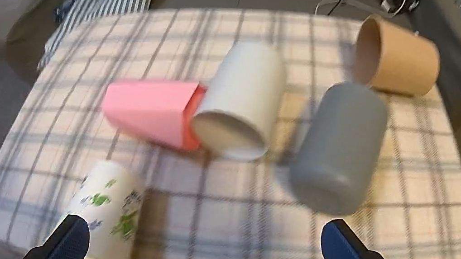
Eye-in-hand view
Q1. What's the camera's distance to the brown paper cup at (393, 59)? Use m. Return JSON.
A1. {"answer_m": 0.236}

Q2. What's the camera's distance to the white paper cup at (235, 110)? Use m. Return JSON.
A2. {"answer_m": 0.214}

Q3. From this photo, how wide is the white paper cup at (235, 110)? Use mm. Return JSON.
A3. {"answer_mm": 64}

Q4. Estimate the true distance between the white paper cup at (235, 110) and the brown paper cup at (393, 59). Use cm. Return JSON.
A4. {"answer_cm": 18.5}

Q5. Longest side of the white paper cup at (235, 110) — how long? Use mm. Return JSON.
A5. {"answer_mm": 116}

